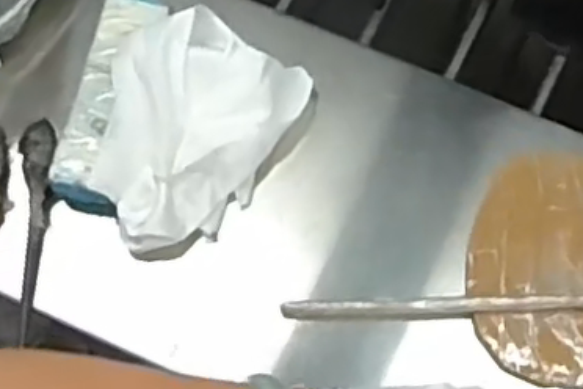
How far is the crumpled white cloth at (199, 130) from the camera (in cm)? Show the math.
Endpoints: (251, 45), (129, 248)
Real span ≈ 14.0 cm
Span in the image = sqrt((251 - 129)^2 + (248 - 45)^2) = 237 px
Focal length ≈ 900 px
Distance from the camera = focal length * real span / span in the image = 900 * 14.0 / 237 = 53.2 cm
